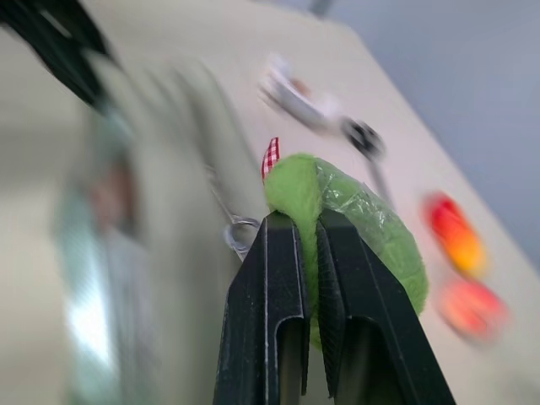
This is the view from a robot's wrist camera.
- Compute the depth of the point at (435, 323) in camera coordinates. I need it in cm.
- 35.6 cm
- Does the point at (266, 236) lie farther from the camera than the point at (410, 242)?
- No
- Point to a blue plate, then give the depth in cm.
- No blue plate in view
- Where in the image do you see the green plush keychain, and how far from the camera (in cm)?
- (371, 223), 10.5 cm
